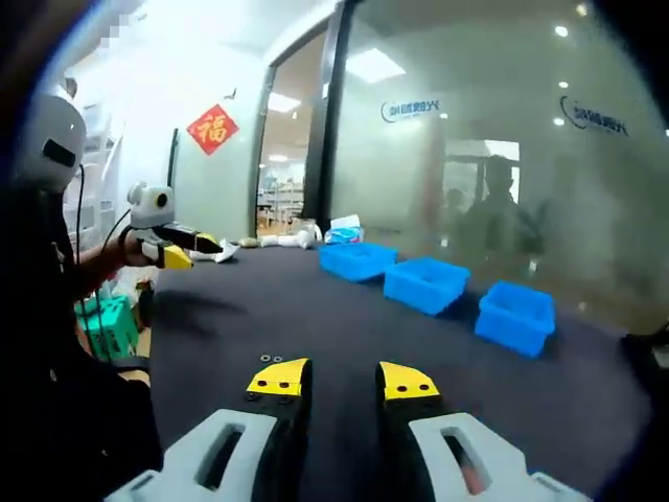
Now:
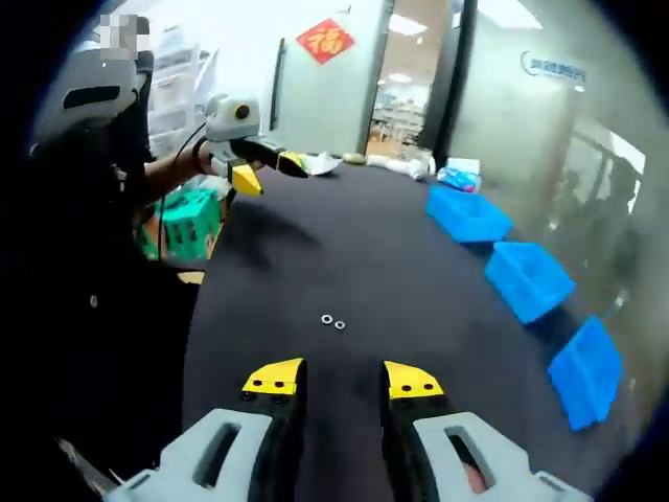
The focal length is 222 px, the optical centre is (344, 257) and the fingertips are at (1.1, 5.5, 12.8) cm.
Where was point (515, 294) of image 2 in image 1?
[419, 298]
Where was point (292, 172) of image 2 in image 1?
[209, 249]
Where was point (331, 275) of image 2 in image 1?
[264, 329]
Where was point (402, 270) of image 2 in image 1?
[316, 312]
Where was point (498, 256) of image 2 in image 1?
[390, 276]
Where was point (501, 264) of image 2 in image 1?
[396, 280]
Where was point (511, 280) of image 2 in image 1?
[411, 290]
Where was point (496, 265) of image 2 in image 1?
[391, 283]
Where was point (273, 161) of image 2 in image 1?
[190, 244]
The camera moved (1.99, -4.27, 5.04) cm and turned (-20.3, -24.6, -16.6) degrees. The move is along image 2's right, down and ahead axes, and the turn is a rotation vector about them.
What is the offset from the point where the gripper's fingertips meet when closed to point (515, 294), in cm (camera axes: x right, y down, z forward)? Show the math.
Match in image 1: (419, 298)
Lens distortion: too large to triangulate
Depth by eye ≈ 22.8 cm
Right of the camera ≈ 22.8 cm
Down from the camera ≈ 4.9 cm
From the fingertips = (right, down, depth) − fingertips = (22.8, 4.9, 22.8) − (1.1, 5.5, 12.8) = (21.7, -0.6, 10.0) cm
Between the fingers? no
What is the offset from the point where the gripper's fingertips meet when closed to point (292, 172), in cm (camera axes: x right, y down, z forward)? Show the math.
Match in image 1: (209, 249)
Lens distortion: too large to triangulate
Depth by eye ≈ 27.4 cm
Right of the camera ≈ -7.0 cm
Down from the camera ≈ -11.4 cm
From the fingertips = (right, down, depth) − fingertips = (-7.0, -11.4, 27.4) − (1.1, 5.5, 12.8) = (-8.1, -16.9, 14.6) cm
Between the fingers? no
